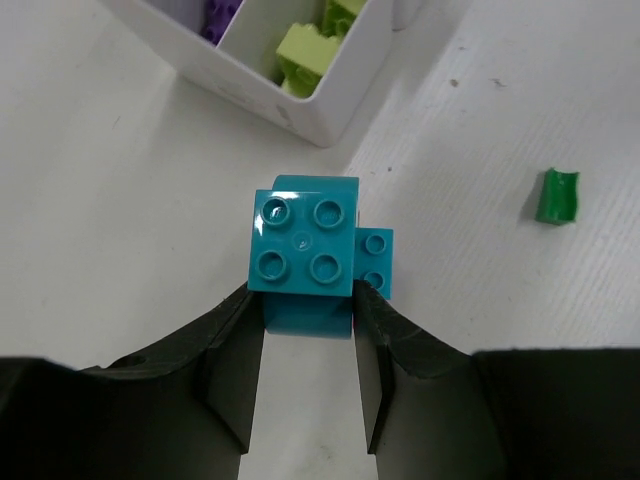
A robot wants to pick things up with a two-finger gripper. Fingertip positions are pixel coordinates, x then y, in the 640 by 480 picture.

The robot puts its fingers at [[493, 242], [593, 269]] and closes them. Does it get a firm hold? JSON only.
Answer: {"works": false, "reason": "misses"}

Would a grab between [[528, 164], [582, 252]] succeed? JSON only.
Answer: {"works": false, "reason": "slips"}

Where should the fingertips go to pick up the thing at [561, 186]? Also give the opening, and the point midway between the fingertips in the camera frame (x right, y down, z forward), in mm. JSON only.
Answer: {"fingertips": [[522, 190], [593, 204]], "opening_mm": 40, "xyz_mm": [141, -29, 233]}

